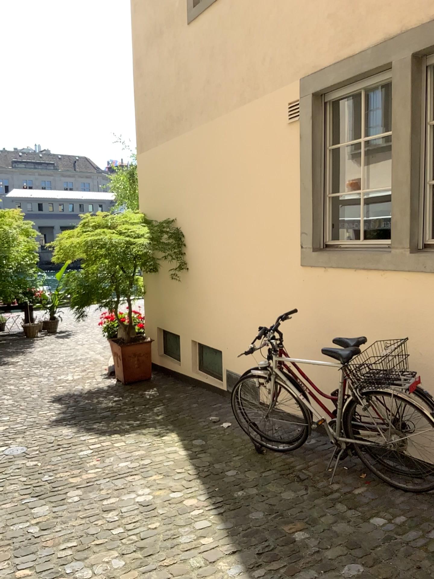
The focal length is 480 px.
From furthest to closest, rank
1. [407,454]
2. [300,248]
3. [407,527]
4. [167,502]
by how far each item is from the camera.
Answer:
[300,248] → [407,454] → [167,502] → [407,527]

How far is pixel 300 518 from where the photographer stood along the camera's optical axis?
9.10 ft

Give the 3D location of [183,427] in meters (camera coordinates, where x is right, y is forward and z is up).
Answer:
(-0.32, 4.49, -1.30)

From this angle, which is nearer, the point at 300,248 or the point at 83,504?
the point at 83,504

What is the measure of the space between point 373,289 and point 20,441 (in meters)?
3.29

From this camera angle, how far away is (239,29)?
4660 millimetres

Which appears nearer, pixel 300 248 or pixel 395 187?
pixel 395 187

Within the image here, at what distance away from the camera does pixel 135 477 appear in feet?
11.3

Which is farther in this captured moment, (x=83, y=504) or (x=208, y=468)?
(x=208, y=468)

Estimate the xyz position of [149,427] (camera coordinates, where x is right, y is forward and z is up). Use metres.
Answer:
(-0.64, 4.52, -1.31)

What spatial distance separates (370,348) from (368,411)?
1.49ft

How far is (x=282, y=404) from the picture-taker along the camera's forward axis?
178 inches

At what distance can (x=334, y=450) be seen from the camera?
140 inches

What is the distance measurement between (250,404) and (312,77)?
9.62 ft

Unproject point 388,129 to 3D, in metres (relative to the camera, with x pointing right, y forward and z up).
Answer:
(1.24, 3.50, 1.15)

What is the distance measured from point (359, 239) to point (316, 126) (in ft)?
3.36

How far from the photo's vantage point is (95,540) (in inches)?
104

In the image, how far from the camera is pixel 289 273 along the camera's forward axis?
4.32 meters

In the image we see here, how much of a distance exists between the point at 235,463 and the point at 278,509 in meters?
0.75

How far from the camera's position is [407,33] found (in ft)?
10.1

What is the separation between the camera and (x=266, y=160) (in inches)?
176

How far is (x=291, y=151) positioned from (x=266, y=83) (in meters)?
0.70

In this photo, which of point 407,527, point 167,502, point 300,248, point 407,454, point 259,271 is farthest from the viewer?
point 259,271
